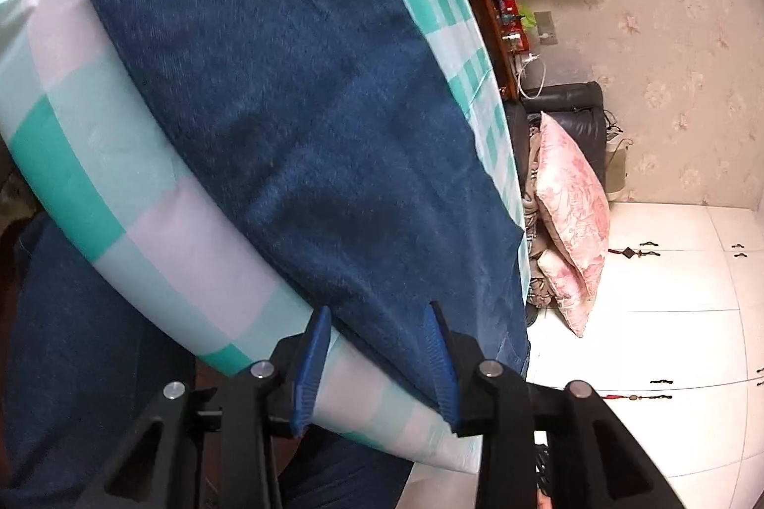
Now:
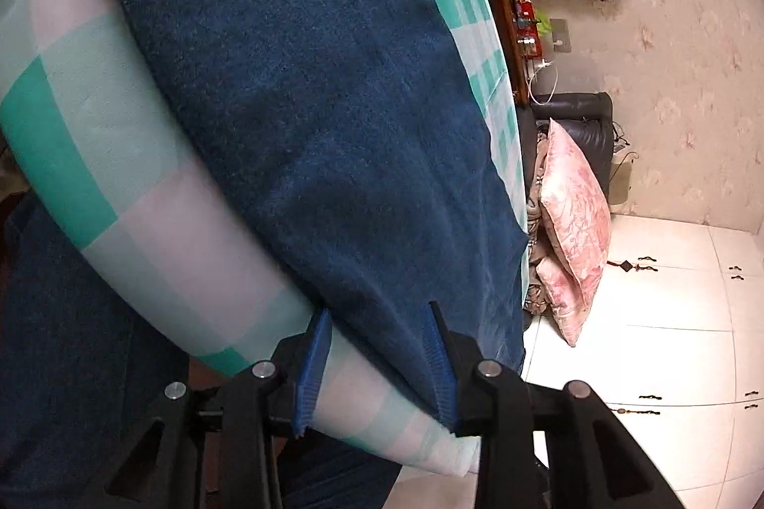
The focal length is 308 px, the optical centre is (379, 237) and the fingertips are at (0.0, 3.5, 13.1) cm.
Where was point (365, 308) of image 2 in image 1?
[352, 302]
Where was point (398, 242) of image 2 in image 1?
[384, 241]
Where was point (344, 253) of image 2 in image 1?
[330, 254]
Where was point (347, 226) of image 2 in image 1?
[331, 229]
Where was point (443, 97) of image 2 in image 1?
[421, 102]
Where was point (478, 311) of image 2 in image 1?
[474, 306]
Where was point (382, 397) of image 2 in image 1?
[382, 392]
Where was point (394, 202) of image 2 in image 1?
[376, 204]
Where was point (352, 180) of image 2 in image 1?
[333, 187]
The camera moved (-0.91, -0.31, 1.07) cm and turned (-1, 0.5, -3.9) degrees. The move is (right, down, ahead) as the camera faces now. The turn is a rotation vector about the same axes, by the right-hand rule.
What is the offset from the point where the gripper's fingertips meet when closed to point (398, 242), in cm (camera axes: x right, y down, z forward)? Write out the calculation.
In image 1: (384, 241)
Lens distortion: small
With the camera's turn undone = (384, 241) rotated by (1, -0.5, 3.9) degrees = (381, 236)
Parallax in x = 381 - 398 = -17 px
Pixels from centre = 381 - 379 = 2 px
Depth = (focal length × move right - pixels from centre × move ahead) / parallax = (308 × (-0.91) - 2 × 1.07) / (-17) = (-280.28 - 2.14) / (-17) = -282.42 / (-17) = 16.6 cm
Right of the camera = (x - centre x) × depth / focal length = (398 - 379) × 16.6 / 308 = 1.0 cm
Down from the camera = (y - centre y) × depth / focal length = (242 - 237) × 16.6 / 308 = 0.3 cm
Offset = (right, down, depth) - fingertips = (1.0, 0.3, 16.6) - (0.0, 3.5, 13.1) = (1.0, -3.2, 3.5) cm
Would the fingertips close on that exact spot? no
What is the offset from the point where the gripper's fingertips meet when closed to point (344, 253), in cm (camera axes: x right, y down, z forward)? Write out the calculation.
In image 1: (330, 254)
Lens distortion: small
With the camera's turn undone = (330, 254) rotated by (1, -0.5, 3.9) degrees = (326, 245)
Parallax in x = 326 - 344 = -18 px
Pixels from centre = 326 - 379 = -53 px
Depth = (focal length × move right - pixels from centre × move ahead) / parallax = (308 × (-0.91) - (-53) × 1.07) / (-18) = (-280.28 - (-56.71)) / (-18) = -223.57 / (-18) = 12.4 cm
Right of the camera = (x - centre x) × depth / focal length = (344 - 379) × 12.4 / 308 = -1.4 cm
Down from the camera = (y - centre y) × depth / focal length = (253 - 237) × 12.4 / 308 = 0.6 cm
Offset = (right, down, depth) - fingertips = (-1.4, 0.6, 12.4) - (0.0, 3.5, 13.1) = (-1.4, -2.9, -0.7) cm
Would the fingertips close on that exact spot? no
